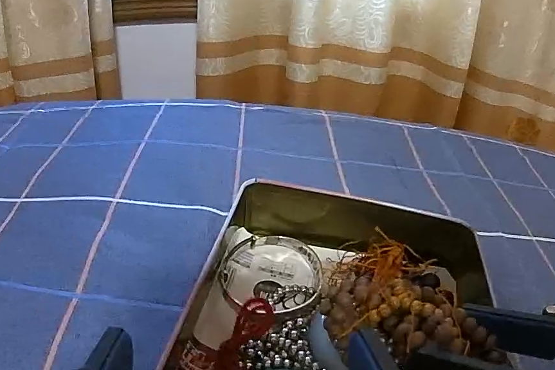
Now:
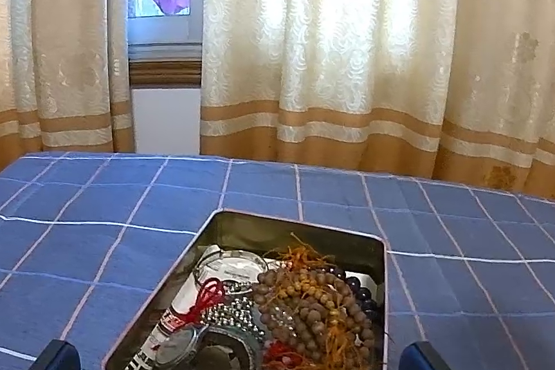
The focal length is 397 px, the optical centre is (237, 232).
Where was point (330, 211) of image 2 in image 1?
[377, 174]
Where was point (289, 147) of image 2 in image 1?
[300, 87]
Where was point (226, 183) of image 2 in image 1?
[242, 137]
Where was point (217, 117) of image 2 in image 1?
[216, 54]
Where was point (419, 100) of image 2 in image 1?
[443, 42]
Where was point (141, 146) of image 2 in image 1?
[128, 91]
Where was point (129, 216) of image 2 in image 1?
[119, 187]
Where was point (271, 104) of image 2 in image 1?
[278, 40]
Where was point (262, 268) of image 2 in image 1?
[309, 262]
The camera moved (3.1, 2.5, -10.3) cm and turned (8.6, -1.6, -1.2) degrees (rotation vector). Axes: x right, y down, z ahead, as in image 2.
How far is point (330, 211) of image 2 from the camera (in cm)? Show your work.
In image 1: (377, 174)
Lens distortion: too large to triangulate
Depth ≈ 44.6 cm
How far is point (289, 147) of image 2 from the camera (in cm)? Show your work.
In image 1: (300, 87)
Lens distortion: too large to triangulate
Depth ≈ 82.0 cm
